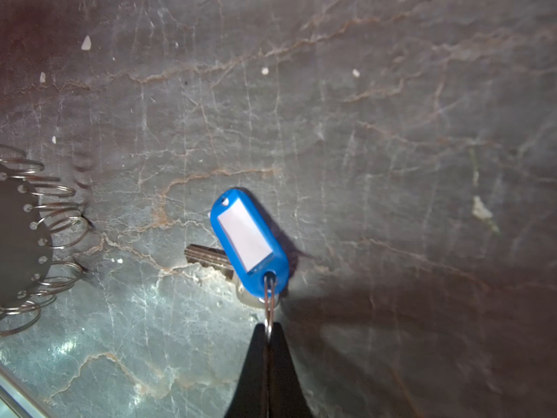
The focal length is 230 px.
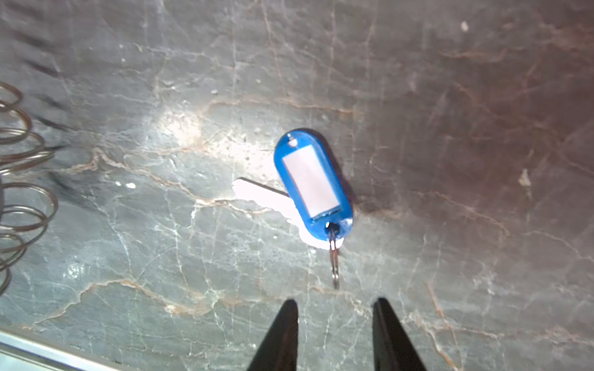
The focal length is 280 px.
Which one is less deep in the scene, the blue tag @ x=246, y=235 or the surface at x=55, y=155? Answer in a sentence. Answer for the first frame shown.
Depth-wise, of the blue tag @ x=246, y=235 and the surface at x=55, y=155, the nearer is the blue tag @ x=246, y=235.
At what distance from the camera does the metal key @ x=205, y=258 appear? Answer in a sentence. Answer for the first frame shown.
The distance between the lens and the metal key @ x=205, y=258 is 11.5 centimeters.
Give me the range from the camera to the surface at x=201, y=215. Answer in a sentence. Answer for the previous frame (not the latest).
Judging by eye, the surface at x=201, y=215 is 11.5 centimeters from the camera.
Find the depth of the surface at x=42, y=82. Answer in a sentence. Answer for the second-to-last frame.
The depth of the surface at x=42, y=82 is 15.3 centimeters.
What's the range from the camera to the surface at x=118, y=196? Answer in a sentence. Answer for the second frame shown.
The camera is separated from the surface at x=118, y=196 by 14.4 centimeters.
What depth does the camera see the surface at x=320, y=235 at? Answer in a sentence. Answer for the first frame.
The surface at x=320, y=235 lies at roughly 9.8 centimeters from the camera.
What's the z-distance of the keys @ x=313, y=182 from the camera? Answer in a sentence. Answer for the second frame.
The keys @ x=313, y=182 appear at a camera distance of 12.0 centimeters.
